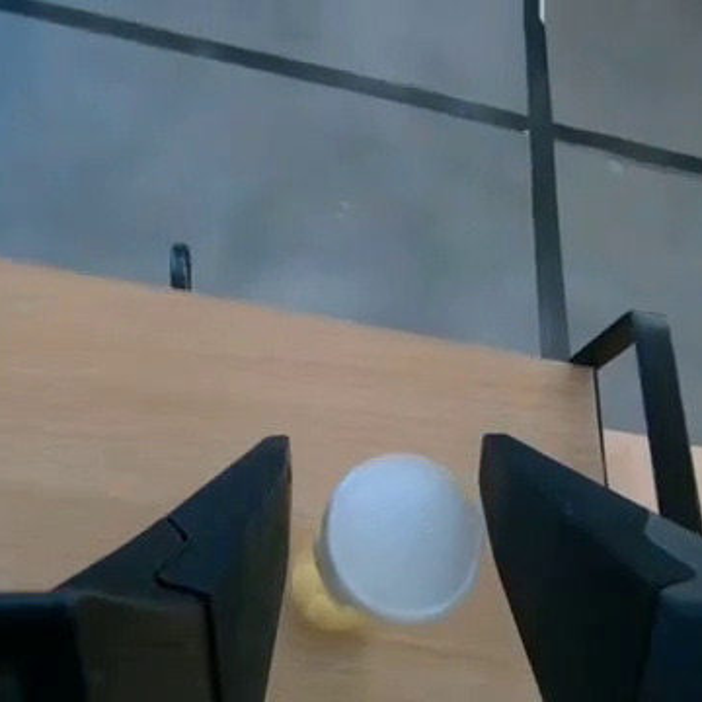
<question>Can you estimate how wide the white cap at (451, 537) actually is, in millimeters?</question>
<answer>25 mm.</answer>
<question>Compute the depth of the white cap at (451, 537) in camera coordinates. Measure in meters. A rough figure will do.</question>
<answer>0.10 m.</answer>
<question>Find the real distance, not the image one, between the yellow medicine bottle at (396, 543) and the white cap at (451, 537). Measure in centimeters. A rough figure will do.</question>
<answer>1 cm.</answer>
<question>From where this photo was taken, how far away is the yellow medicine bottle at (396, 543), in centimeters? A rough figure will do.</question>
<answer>10 cm.</answer>
